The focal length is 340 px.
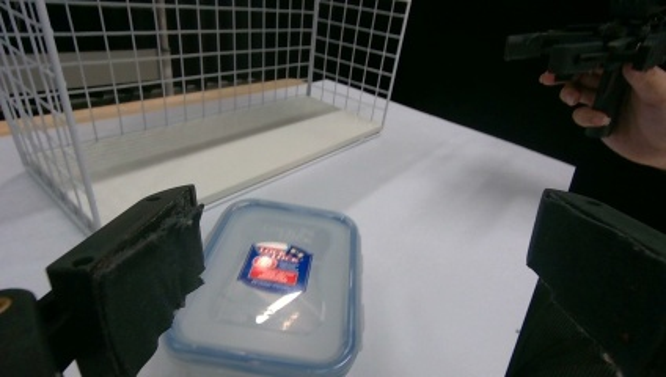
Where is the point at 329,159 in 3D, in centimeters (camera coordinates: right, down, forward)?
(-0.3, -3.6, 43.2)

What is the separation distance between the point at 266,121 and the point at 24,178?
263 millimetres

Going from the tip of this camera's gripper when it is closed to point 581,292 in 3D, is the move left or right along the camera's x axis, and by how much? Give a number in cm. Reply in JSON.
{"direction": "right", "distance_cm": 4.4}

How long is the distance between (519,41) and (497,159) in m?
0.197

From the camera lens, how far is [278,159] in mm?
380

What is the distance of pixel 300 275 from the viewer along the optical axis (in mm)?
186

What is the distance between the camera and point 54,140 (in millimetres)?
330

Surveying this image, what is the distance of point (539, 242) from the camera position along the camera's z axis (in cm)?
8.5

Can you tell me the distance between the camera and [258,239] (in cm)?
20.5

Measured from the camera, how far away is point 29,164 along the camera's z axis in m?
0.310

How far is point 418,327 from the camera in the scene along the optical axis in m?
0.231

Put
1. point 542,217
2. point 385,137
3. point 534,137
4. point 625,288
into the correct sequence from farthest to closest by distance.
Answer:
1. point 534,137
2. point 385,137
3. point 542,217
4. point 625,288

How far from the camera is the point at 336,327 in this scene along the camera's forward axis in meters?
0.162

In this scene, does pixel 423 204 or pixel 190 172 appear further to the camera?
pixel 423 204

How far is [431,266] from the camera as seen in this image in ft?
0.941

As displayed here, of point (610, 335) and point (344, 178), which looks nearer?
point (610, 335)

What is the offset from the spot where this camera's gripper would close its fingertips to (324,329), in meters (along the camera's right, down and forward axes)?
(-0.014, 0.060, 0.047)

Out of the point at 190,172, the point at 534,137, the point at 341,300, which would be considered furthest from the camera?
the point at 534,137

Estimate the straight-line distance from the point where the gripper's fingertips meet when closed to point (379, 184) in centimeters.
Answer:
28.6

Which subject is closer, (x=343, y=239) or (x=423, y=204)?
(x=343, y=239)

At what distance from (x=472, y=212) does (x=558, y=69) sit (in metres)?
0.158

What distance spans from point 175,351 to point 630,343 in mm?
151

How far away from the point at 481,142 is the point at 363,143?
0.742 feet

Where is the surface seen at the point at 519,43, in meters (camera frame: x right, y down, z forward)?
(0.202, -0.156, 0.363)

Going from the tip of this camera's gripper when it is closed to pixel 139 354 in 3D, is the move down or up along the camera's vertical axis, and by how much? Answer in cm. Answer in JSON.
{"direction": "down", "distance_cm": 2.6}

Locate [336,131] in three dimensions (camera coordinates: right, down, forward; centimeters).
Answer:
(0.8, -7.9, 47.8)

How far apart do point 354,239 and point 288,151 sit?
207mm
